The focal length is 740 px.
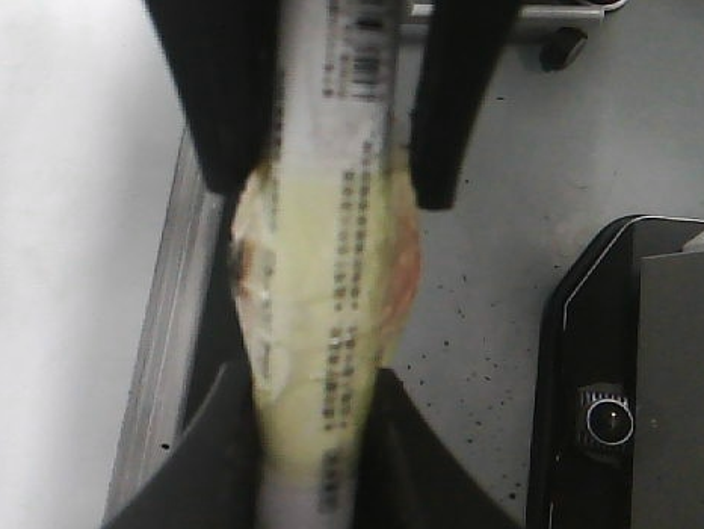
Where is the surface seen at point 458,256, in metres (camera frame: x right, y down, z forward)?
(0.153, -0.013, 1.084)

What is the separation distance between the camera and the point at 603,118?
44.12 inches

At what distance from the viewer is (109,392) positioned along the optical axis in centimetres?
24.5

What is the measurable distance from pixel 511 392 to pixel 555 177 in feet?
1.042

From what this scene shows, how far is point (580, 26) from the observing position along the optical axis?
1.126 meters

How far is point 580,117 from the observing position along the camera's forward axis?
1124 mm

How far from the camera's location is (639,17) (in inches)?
45.50

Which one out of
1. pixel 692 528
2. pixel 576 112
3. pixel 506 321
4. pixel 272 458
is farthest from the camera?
pixel 576 112

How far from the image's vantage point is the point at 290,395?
10.0cm

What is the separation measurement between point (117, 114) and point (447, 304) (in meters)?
0.850

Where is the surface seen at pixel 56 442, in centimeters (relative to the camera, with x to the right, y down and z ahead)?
(-9.2, 5.5, 23.3)

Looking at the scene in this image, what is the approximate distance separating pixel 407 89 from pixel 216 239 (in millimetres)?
173

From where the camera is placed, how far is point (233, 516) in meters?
0.076

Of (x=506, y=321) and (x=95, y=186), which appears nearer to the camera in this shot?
(x=95, y=186)

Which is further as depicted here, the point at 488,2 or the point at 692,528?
the point at 692,528

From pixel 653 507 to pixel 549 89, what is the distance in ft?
2.008

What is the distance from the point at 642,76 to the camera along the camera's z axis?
1.133 metres

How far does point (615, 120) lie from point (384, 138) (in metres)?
1.113

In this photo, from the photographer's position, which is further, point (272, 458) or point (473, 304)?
point (473, 304)

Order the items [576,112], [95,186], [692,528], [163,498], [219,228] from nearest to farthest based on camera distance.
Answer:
[163,498], [95,186], [219,228], [692,528], [576,112]

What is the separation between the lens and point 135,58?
0.836ft

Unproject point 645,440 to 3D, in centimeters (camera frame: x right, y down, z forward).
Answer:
(30.8, 18.4, 82.6)

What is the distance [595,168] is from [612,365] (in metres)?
0.352
